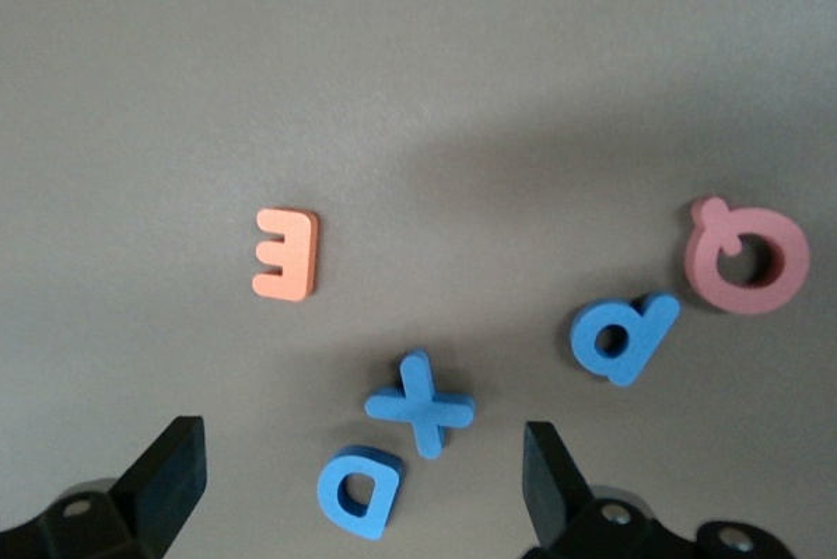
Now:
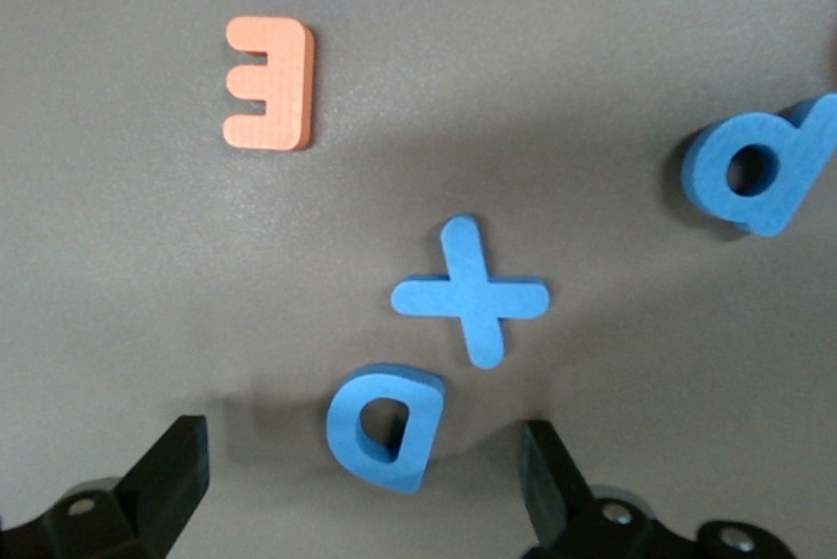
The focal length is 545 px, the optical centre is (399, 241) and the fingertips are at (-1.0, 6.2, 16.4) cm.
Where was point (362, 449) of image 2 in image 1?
[341, 505]
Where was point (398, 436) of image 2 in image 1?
[367, 499]
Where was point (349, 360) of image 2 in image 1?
[333, 446]
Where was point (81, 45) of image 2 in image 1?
[152, 218]
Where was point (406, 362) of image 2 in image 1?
[374, 449]
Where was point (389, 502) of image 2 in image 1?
[361, 542]
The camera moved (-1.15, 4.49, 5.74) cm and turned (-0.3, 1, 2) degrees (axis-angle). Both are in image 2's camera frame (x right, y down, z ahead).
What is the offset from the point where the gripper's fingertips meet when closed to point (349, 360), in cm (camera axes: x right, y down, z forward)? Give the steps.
Same point in image 1: (333, 446)
Lens distortion: small
With the camera's turn undone = (333, 446) rotated by (0.3, -1, -2) degrees = (331, 446)
Parallax in y = 446 - 360 = 86 px
Pixels from centre = 446 - 241 = 205 px
Depth = (focal length · move down - pixels from centre · move ahead) / parallax = (545 · 4.49 - 205 · 5.74) / 86 = (2447.05 - 1176.7) / 86 = 1270.35 / 86 = 14.8 cm
Right of the camera = (x - centre x) · depth / focal length = (349 - 399) · 14.8 / 545 = -1.4 cm
Down from the camera = (y - centre y) · depth / focal length = (360 - 241) · 14.8 / 545 = 3.2 cm
From the fingertips = (right, down, depth) - fingertips = (-1.4, 3.2, 14.8) - (-1.0, 6.2, 16.4) = (-0.4, -3.0, -1.6) cm
Between the fingers? no
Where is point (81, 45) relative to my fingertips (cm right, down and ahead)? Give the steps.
Same point in image 1: (152, 218)
Lens distortion: small
With the camera's turn undone = (152, 218) rotated by (0.3, -1, -2) degrees = (140, 224)
Parallax in y = 224 - 45 = 179 px
Pixels from centre = 224 - 241 = -17 px
Depth = (focal length · move down - pixels from centre · move ahead) / parallax = (545 · 4.49 - (-17) · 5.74) / 179 = (2447.05 - (-97.58)) / 179 = 2544.63 / 179 = 14.2 cm
Right of the camera = (x - centre x) · depth / focal length = (81 - 399) · 14.2 / 545 = -8.3 cm
Down from the camera = (y - centre y) · depth / focal length = (45 - 241) · 14.2 / 545 = -5.1 cm
From the fingertips = (right, down, depth) - fingertips = (-8.3, -5.1, 14.2) - (-1.0, 6.2, 16.4) = (-7.3, -11.3, -2.2) cm
Between the fingers? no
